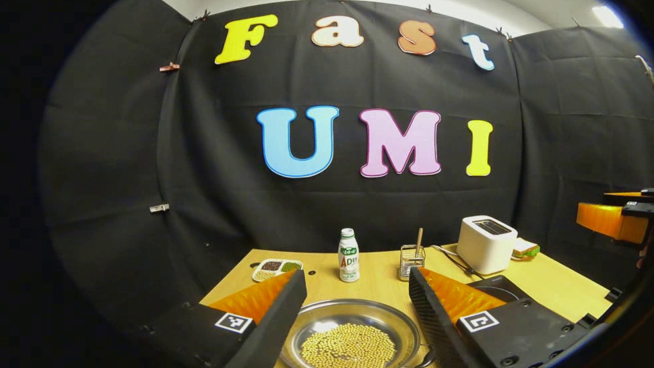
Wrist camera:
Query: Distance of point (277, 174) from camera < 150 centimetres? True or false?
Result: True
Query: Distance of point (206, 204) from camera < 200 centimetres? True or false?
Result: True
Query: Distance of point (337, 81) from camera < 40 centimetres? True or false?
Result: False
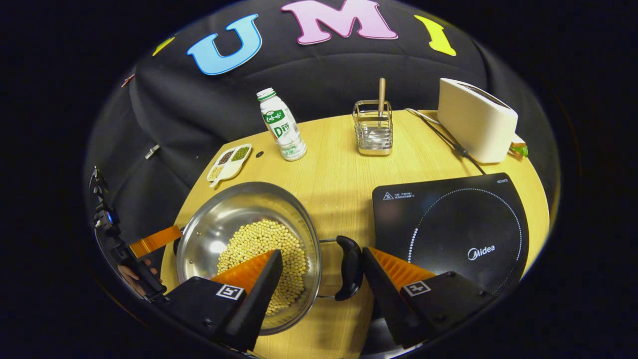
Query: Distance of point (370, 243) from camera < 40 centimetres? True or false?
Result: True
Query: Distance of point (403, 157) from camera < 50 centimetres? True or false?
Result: True
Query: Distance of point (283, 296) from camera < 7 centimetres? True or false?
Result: False
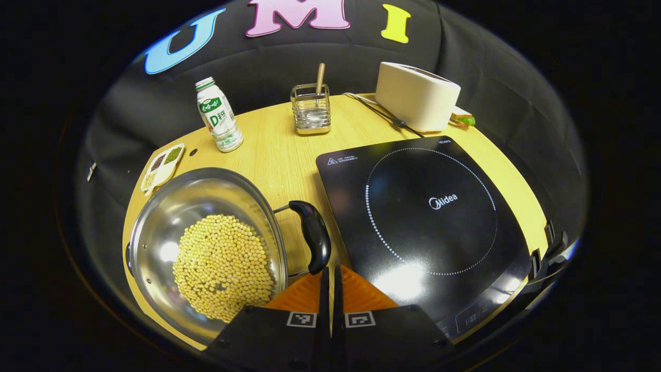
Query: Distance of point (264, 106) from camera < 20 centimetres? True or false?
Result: False
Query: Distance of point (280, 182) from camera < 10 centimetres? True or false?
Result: False
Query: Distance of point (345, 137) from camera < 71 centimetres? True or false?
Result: True
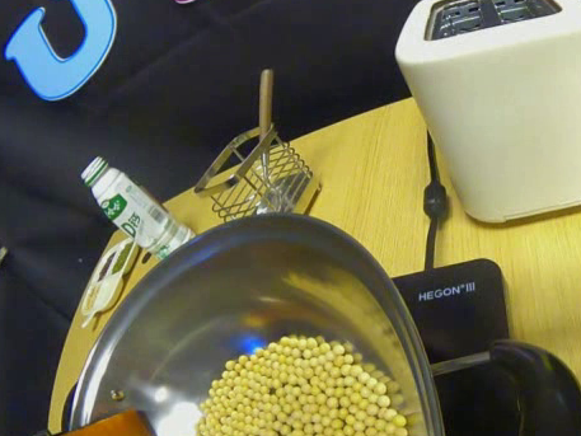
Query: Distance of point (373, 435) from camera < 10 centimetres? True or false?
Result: False
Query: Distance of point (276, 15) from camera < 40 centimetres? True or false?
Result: False
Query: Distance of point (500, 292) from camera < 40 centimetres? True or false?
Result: True
